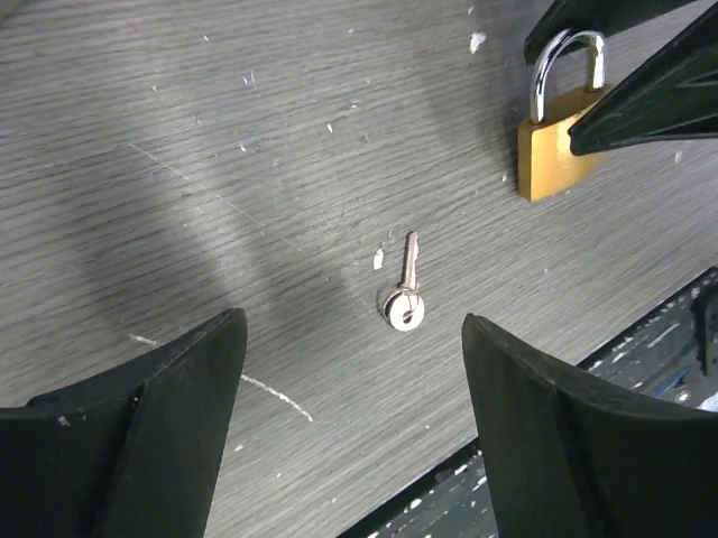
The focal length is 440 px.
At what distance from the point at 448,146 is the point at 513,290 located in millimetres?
86

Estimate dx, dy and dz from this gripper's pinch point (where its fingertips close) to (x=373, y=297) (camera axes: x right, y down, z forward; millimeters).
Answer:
(8, -6, 40)

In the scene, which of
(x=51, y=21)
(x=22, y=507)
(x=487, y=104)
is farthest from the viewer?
(x=487, y=104)

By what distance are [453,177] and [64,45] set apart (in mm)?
149

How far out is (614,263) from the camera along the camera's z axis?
271 millimetres

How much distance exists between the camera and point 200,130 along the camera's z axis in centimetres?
14.5

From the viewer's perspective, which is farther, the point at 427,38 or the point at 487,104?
the point at 487,104

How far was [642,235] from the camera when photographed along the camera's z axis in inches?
11.06

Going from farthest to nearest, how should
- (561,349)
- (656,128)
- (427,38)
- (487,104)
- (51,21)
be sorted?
1. (561,349)
2. (487,104)
3. (427,38)
4. (656,128)
5. (51,21)

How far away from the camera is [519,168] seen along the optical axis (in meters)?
0.21

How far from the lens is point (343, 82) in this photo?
16.7cm

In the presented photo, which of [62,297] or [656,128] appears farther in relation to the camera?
[656,128]

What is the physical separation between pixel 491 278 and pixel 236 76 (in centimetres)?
14.9

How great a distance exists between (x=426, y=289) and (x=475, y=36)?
0.11 m

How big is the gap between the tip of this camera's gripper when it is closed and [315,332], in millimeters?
34

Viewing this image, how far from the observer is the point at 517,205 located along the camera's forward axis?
22.2 cm

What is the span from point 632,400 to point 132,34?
0.525 ft

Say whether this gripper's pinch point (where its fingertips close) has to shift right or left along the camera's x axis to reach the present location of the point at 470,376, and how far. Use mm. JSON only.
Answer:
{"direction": "right", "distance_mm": 37}

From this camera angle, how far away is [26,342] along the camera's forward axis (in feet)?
0.43

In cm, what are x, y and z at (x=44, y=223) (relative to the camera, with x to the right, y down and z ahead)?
(-9.3, -1.4, 12.9)

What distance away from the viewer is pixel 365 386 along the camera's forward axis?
0.20 m

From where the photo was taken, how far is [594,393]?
8.0 cm

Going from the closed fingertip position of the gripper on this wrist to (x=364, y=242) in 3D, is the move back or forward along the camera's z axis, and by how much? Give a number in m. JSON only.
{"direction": "forward", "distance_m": 0.033}

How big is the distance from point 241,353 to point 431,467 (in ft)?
0.43

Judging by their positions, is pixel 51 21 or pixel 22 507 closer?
pixel 22 507

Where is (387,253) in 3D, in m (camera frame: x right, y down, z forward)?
(0.012, -0.007, 0.189)

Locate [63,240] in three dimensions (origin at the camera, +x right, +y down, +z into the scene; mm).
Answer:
(-90, -9, 132)
